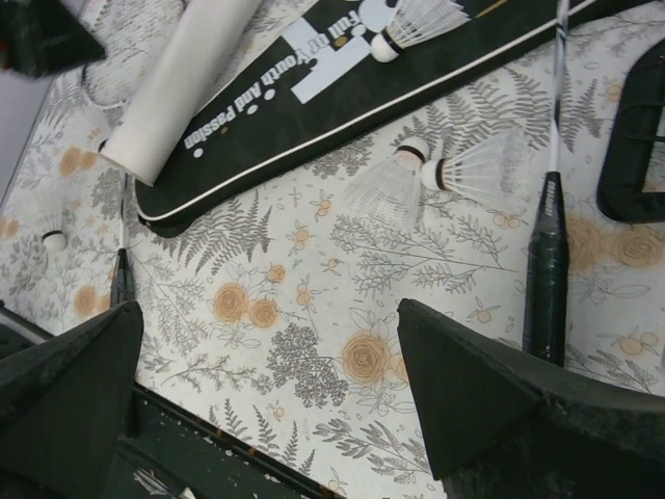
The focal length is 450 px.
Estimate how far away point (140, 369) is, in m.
0.482
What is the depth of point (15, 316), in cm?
61.3
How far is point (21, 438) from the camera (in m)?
0.078
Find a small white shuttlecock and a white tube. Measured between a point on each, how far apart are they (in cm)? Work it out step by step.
Small white shuttlecock: pixel (488, 174), depth ≈ 33.1 cm
White tube: pixel (164, 104), depth ≈ 47.0 cm
Gap in the image plane ≈ 29.0 cm
Depth gap = 47.0 - 33.1 = 13.9 cm
Distance = √(gap in the image plane² + depth gap²) = √(29.0² + 13.9²) = 32.2 cm
